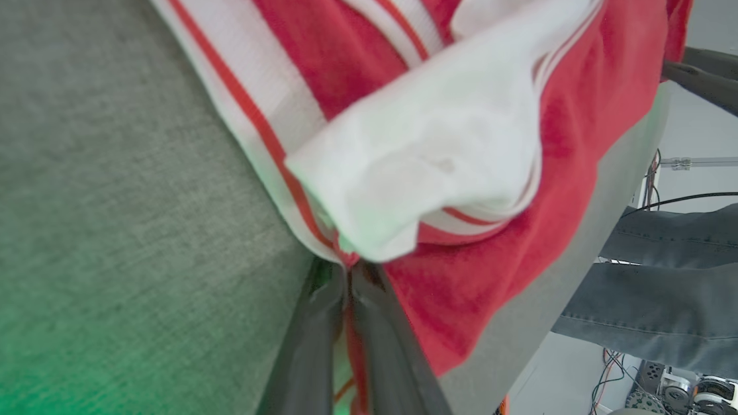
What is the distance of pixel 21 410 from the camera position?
62 millimetres

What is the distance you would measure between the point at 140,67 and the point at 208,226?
0.04 m

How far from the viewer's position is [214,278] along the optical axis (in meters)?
0.08

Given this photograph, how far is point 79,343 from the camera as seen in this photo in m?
0.07

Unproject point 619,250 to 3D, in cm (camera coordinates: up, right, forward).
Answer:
(-10.4, 60.4, 82.8)

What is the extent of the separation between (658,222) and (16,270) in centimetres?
104.6

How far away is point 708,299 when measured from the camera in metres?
0.57

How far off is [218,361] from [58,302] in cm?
3.8

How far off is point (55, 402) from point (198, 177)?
0.06m

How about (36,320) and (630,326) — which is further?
(630,326)

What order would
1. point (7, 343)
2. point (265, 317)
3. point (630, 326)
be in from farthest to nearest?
1. point (630, 326)
2. point (265, 317)
3. point (7, 343)

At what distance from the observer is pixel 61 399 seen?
65 millimetres

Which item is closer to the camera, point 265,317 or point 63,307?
point 63,307

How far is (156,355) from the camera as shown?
74mm

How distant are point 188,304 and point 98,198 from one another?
0.101ft

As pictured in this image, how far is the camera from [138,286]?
69mm

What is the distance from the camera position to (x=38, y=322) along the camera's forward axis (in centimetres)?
6.0

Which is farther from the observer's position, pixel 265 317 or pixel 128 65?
pixel 265 317

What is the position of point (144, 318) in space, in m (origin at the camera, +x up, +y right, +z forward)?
(-0.025, -0.051, 0.071)

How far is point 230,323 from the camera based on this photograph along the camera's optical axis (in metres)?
0.08

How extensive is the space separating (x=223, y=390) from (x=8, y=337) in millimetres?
48

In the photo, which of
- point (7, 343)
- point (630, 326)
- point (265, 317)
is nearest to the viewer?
point (7, 343)

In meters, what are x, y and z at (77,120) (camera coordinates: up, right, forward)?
(0.017, -0.057, 0.059)
